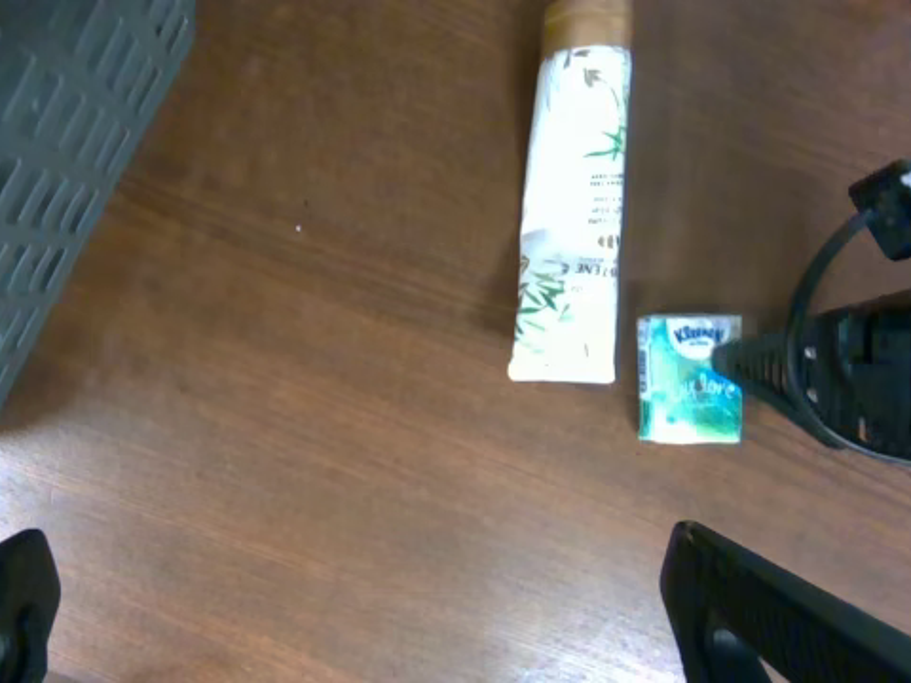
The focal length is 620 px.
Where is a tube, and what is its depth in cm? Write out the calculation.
Location: (566, 315)
Opposite edges: (526, 187), (623, 193)
Size in pixels = sqrt((623 - 526)^2 + (193 - 187)^2) = 97 px
Real size: about 5.2 cm
Distance from the camera = focal length * real size / size in pixels = 620 * 5.2 / 97 = 33.2 cm
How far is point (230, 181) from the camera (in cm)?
37.4
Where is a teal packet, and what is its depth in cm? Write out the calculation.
Location: (689, 397)
Opposite edges: (689, 315), (689, 443)
Size in pixels = 443 - 315 = 128 px
Real size: about 7.6 cm
Distance from the camera = focal length * real size / size in pixels = 620 * 7.6 / 128 = 36.8 cm
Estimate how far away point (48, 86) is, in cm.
24.2
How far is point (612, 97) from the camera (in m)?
0.323
